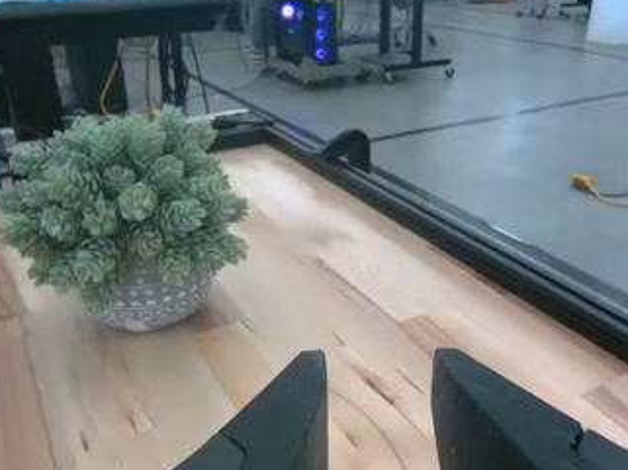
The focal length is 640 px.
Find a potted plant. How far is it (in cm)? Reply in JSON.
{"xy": [118, 208], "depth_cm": 35.6}
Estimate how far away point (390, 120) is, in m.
3.84
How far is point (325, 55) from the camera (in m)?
4.51
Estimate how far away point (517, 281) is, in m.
0.47
